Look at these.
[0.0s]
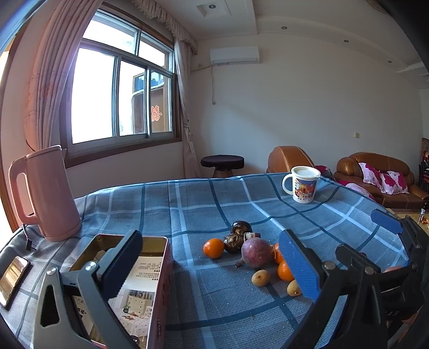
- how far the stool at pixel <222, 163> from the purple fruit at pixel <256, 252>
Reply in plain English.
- distance from the stool at pixel <222, 163> to the purple fruit at pixel <256, 252> is roughly 1.932m
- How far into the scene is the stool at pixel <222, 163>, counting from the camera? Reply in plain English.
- In this image, the depth of the stool at pixel <222, 163> is roughly 2.116m.
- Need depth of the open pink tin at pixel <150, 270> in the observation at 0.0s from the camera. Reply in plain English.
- The distance between the lens and the open pink tin at pixel <150, 270> in the observation at 0.0s is 0.231m.
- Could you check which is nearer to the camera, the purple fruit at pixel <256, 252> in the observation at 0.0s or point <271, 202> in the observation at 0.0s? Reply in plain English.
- Measured from the camera, the closer of the purple fruit at pixel <256, 252> in the observation at 0.0s and point <271, 202> in the observation at 0.0s is the purple fruit at pixel <256, 252> in the observation at 0.0s.
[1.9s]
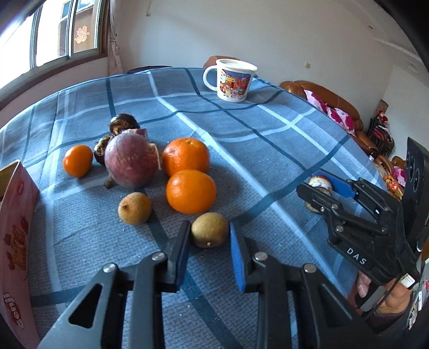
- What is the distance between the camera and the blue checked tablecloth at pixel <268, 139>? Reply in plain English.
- The camera is separated from the blue checked tablecloth at pixel <268, 139> by 0.250m.
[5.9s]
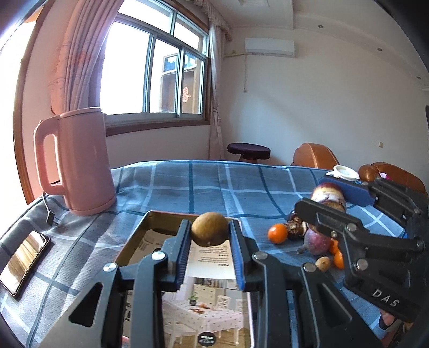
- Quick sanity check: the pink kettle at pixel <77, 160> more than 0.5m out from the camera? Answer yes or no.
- no
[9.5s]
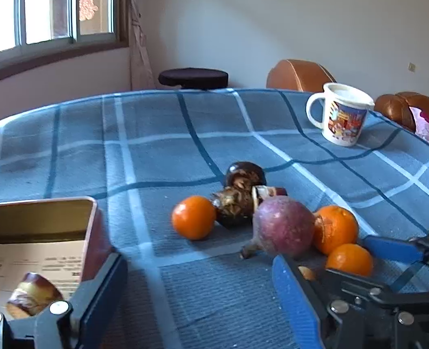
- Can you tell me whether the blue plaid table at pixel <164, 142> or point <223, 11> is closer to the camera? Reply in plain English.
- In the comparison between the blue plaid table at pixel <164, 142> and point <223, 11>, the closer to the camera is the blue plaid table at pixel <164, 142>.
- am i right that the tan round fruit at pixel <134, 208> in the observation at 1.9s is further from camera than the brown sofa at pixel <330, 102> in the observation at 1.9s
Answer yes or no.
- no
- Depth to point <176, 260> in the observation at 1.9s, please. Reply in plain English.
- Measured from the camera, point <176, 260> in the observation at 1.9s is 0.076m away.
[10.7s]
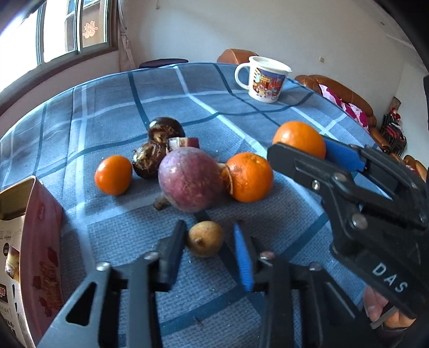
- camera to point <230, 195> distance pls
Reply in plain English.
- The distance from the camera to point <230, 195> is 0.150m.
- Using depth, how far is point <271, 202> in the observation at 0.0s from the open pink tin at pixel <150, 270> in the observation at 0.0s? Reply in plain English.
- A string stretched from point <271, 202> in the observation at 0.0s to the open pink tin at pixel <150, 270> in the observation at 0.0s would measure 0.378m.
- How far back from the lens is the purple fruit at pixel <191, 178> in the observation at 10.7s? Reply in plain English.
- The distance from the camera to the purple fruit at pixel <191, 178> in the observation at 10.7s is 0.105m.
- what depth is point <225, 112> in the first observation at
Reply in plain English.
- Relative to the camera, point <225, 112> in the first observation sits at a depth of 2.405m.
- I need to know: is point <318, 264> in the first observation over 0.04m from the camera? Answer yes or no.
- yes
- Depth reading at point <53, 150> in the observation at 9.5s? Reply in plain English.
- Point <53, 150> in the observation at 9.5s has a depth from the camera of 0.294m.
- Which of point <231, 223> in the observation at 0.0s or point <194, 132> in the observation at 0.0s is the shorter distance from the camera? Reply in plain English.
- Out of point <231, 223> in the observation at 0.0s and point <194, 132> in the observation at 0.0s, closest to the camera is point <231, 223> in the observation at 0.0s.
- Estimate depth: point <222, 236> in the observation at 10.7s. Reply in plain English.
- Point <222, 236> in the observation at 10.7s is at a depth of 0.107m.
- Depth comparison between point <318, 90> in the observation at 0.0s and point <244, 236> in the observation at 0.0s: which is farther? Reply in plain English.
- Between point <318, 90> in the observation at 0.0s and point <244, 236> in the observation at 0.0s, the object deeper in the scene is point <318, 90> in the observation at 0.0s.
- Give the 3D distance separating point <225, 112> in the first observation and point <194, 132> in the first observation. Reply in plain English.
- The straight-line distance between point <225, 112> in the first observation and point <194, 132> in the first observation is 0.608m.
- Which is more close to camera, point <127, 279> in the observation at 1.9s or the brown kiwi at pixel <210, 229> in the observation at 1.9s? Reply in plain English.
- When point <127, 279> in the observation at 1.9s and the brown kiwi at pixel <210, 229> in the observation at 1.9s are compared by distance to the camera, the closer is point <127, 279> in the observation at 1.9s.
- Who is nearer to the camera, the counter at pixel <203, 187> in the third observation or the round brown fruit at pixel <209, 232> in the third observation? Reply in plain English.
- Between the counter at pixel <203, 187> in the third observation and the round brown fruit at pixel <209, 232> in the third observation, the one that comes first in depth is the round brown fruit.
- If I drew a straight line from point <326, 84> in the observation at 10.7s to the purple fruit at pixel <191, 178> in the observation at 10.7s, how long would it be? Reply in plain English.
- The segment joining point <326, 84> in the observation at 10.7s and the purple fruit at pixel <191, 178> in the observation at 10.7s has a length of 2.746m.
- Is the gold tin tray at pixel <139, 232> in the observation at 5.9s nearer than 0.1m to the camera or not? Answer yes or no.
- no
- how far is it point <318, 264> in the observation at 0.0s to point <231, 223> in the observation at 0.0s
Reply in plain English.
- Measured point to point, point <318, 264> in the observation at 0.0s and point <231, 223> in the observation at 0.0s are 0.320m apart.
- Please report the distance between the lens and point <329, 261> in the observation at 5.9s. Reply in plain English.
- Point <329, 261> in the observation at 5.9s appears at a camera distance of 0.179m.
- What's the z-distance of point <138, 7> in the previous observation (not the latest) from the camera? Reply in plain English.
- In camera coordinates, point <138, 7> in the previous observation (not the latest) has a depth of 1.858m.
